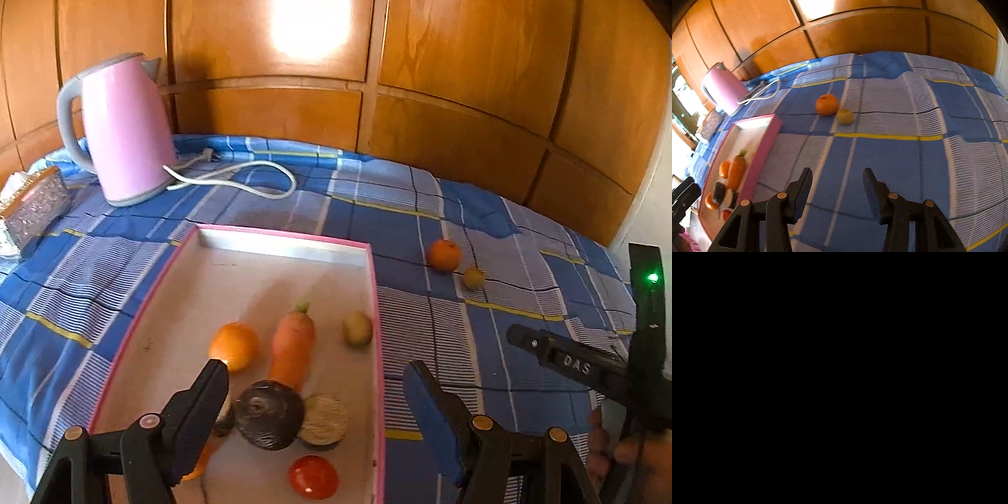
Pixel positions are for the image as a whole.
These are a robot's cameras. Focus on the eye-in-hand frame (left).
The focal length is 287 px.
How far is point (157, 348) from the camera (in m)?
0.211
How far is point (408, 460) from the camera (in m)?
0.168
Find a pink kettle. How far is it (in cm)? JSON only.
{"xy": [123, 129], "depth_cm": 30.2}
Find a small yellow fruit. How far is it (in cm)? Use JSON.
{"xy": [473, 278], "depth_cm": 29.2}
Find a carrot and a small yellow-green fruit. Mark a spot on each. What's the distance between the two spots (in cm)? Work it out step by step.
Carrot: at (294, 348), depth ≈ 19.9 cm
Small yellow-green fruit: at (357, 329), depth ≈ 22.5 cm
Gap across the image ≈ 4.9 cm
Depth gap = 22.5 - 19.9 = 2.6 cm
Distance = √(gap across the image² + depth gap²) = √(4.9² + 2.6²) = 5.5 cm
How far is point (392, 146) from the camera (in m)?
0.477
